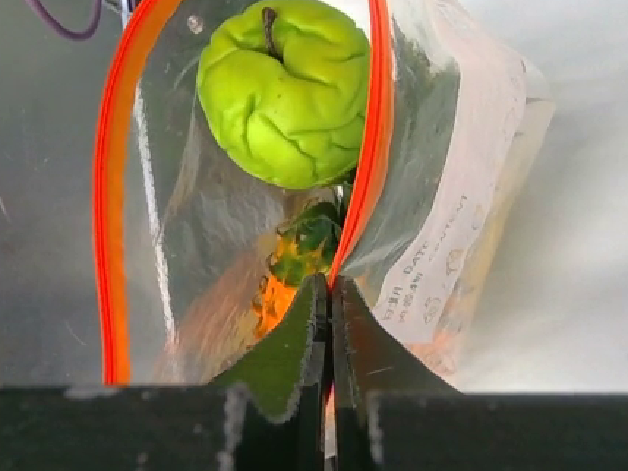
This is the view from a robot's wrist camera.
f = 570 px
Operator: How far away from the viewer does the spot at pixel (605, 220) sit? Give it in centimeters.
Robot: Approx. 33.8 centimeters.
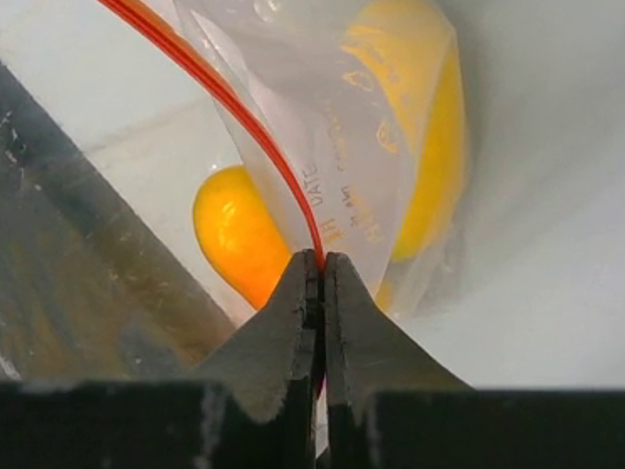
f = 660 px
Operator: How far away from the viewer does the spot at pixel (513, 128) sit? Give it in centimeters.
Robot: Approx. 32.8 centimeters.
